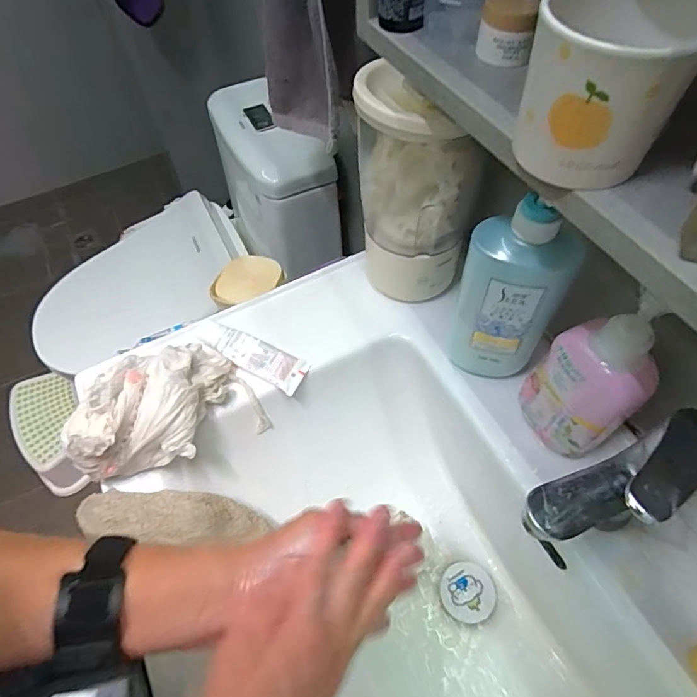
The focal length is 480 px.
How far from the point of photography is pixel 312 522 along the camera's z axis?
33.3cm

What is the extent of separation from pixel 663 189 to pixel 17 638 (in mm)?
433

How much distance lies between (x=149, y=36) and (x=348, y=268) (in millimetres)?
1880

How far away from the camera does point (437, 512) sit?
0.610 meters

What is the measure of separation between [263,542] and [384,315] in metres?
0.348

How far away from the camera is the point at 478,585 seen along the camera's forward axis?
54.9cm

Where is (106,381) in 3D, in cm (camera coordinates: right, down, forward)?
(-23.8, 3.3, 47.1)

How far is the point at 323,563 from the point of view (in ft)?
1.012

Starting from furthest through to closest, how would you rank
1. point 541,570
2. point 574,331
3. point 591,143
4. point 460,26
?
point 541,570 → point 574,331 → point 460,26 → point 591,143

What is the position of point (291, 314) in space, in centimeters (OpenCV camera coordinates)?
(-7.4, -4.4, 61.8)

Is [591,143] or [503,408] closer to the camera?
[591,143]

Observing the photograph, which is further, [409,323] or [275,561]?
[409,323]

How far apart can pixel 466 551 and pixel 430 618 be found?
0.089 meters

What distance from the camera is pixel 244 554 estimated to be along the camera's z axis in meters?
0.323

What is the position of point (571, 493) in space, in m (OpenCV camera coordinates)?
(0.154, 0.100, 0.330)

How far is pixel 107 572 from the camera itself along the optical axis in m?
0.294

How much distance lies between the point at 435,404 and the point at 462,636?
0.866 ft

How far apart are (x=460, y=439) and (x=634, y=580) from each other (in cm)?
22.9

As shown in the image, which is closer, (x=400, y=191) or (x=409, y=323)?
(x=400, y=191)

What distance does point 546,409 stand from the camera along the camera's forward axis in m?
0.459

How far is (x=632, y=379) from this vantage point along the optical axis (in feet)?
1.244

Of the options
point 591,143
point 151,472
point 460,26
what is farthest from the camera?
point 151,472

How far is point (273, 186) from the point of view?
2.827 feet
